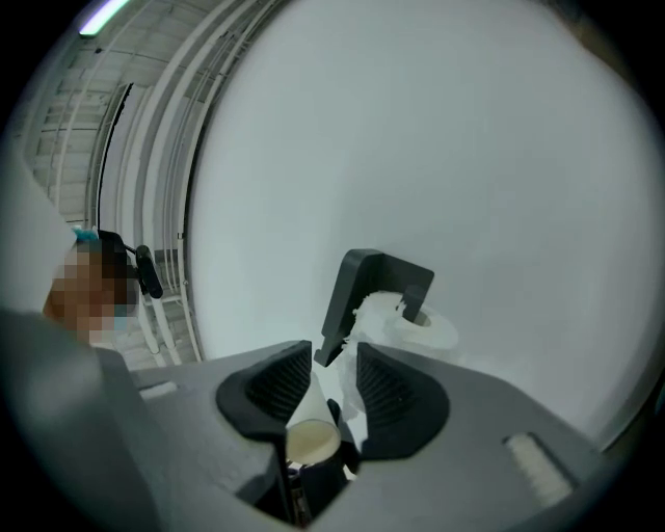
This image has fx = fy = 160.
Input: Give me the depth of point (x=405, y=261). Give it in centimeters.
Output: About 21.1 centimeters
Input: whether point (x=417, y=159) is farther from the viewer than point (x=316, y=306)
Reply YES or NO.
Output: NO
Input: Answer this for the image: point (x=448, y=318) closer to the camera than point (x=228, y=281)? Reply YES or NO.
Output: YES
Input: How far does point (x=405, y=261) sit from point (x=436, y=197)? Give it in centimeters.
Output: About 10.0 centimeters
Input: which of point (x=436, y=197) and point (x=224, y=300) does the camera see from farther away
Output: Point (x=224, y=300)
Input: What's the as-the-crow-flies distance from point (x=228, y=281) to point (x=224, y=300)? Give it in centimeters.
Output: About 12.4 centimeters
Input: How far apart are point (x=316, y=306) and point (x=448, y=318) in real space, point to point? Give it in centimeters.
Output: About 23.8 centimeters
